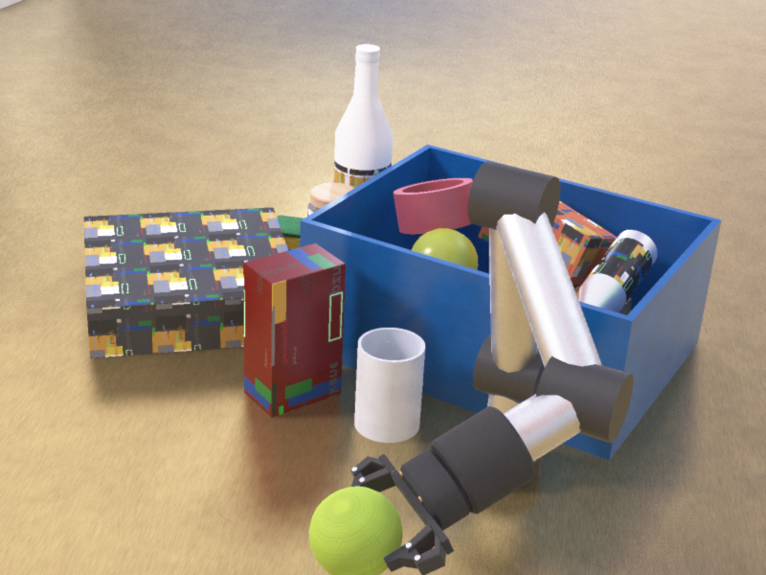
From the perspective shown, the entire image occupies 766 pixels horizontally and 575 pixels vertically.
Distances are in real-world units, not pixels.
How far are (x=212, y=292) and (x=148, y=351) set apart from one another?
0.333ft

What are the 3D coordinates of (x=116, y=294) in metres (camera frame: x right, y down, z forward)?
(-0.312, 0.008, 1.436)

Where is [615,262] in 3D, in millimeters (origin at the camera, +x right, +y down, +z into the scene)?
(259, -28, 1367)

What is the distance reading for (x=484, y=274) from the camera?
51.22 inches

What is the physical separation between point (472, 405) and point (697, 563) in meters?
0.32

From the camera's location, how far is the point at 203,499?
1.21m

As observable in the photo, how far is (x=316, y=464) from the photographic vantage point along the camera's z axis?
4.179ft

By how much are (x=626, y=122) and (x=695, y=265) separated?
892 millimetres

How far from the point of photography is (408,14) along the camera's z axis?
9.253 feet

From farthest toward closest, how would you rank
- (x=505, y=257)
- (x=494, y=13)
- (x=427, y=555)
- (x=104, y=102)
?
(x=494, y=13) → (x=104, y=102) → (x=505, y=257) → (x=427, y=555)

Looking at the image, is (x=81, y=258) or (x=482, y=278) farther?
(x=81, y=258)

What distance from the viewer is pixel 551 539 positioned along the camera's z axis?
1.19 m

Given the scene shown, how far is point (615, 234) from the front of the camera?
1.53m

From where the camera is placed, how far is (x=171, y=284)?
146.6 centimetres

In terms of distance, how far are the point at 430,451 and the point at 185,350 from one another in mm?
548

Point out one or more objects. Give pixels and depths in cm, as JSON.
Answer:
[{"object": "box", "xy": [293, 328], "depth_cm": 131.0}]

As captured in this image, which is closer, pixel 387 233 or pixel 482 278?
pixel 482 278

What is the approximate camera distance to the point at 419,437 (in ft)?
4.35
